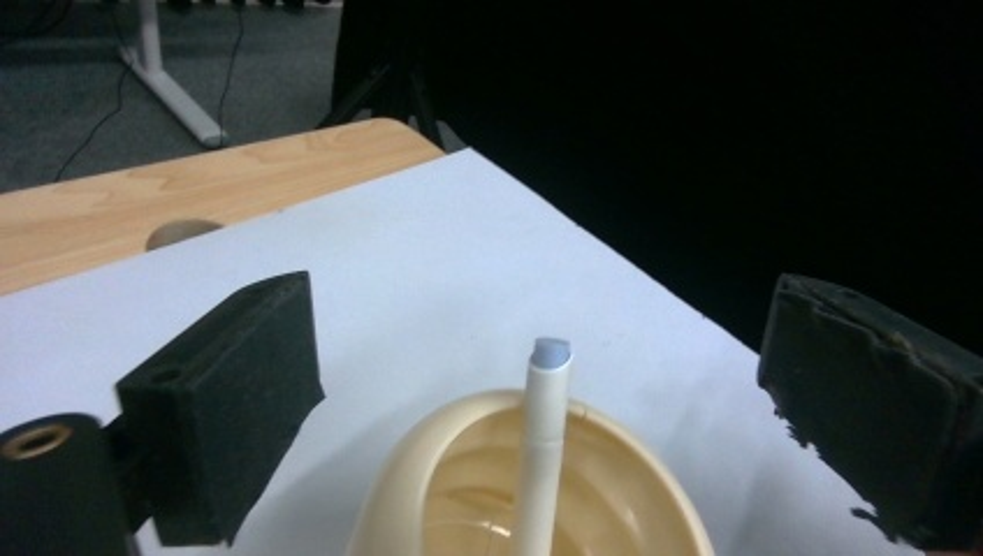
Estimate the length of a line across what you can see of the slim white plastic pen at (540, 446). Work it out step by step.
Actual size ≈ 1.1 cm
Edges: (522, 445), (561, 449)
Apparent size = √((561 − 522)² + (449 − 445)²) = 39 px
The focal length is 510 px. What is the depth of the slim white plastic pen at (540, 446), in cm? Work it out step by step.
Depth = focal length × actual size / apparent size = 510 × 1.1 / 39 = 14.4 cm
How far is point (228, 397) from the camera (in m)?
0.07
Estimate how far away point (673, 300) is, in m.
0.40
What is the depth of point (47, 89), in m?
1.30
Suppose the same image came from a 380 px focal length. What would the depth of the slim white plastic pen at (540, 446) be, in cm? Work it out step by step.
Depth = focal length × actual size / apparent size = 380 × 1.1 / 39 = 10.7 cm
